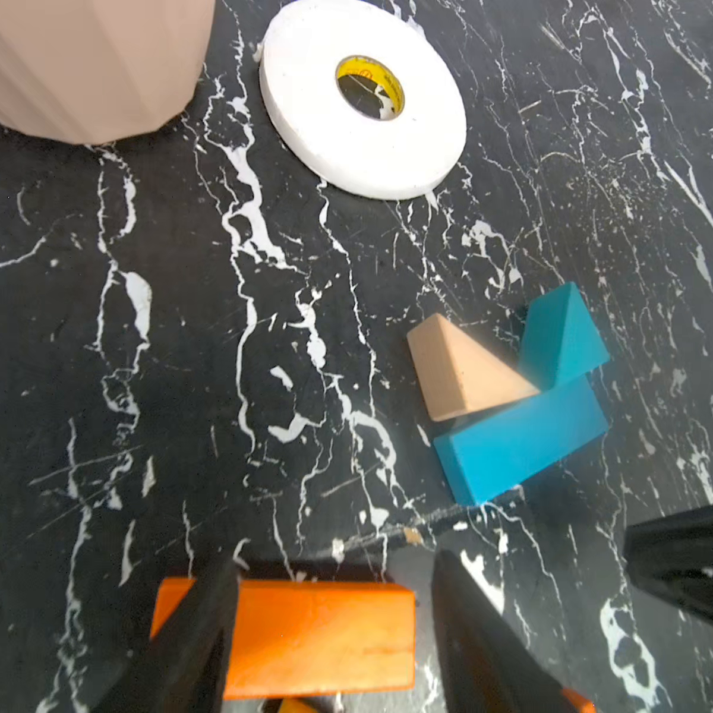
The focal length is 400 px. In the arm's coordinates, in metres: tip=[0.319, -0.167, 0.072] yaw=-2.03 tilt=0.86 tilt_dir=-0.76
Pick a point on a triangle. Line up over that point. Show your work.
Triangle: pixel (470, 382)
Spot straight below the gripper: (282, 545)
Error right in the image ≈ 0.067 m
Error up in the image ≈ 0.058 m
Image right, in the arm's axes = (cos(yaw), sin(yaw)) = (cos(-2.03), sin(-2.03)) = (-0.443, -0.896)
Image up, in the arm's axes = (-sin(yaw), cos(yaw)) = (0.896, -0.443)
Move = error right × image right + error up × image up = 0.067 × (-0.443, -0.896) + 0.058 × (0.896, -0.443) = (0.022, -0.086) m
Goal = tip + move = (0.319, -0.167) + (0.022, -0.086) = (0.341, -0.253) m
Length of the move = √(0.022² + (-0.086)²) = 0.089 m
Lined up to begin with (within 0.02 m)? 0.089 ≥ 0.02, so no
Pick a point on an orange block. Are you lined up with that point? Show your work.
Orange block: pixel (323, 637)
Spot straight below the gripper: (282, 545)
Error right in the image ≈ 0.010 m
Error up in the image ≈ -0.024 m
Image right, in the arm's axes = (cos(yaw), sin(yaw)) = (cos(-2.03), sin(-2.03)) = (-0.443, -0.896)
Image up, in the arm's axes = (-sin(yaw), cos(yaw)) = (0.896, -0.443)
Move = error right × image right + error up × image up = 0.010 × (-0.443, -0.896) + (-0.024) × (0.896, -0.443) = (-0.026, 0.002) m
Goal = tip + move = (0.319, -0.167) + (-0.026, 0.002) = (0.293, -0.165) m
Length of the move = √((-0.026)² + 0.002²) = 0.026 m
Lined up (within 0.02 m)? 0.026 ≥ 0.02, so no
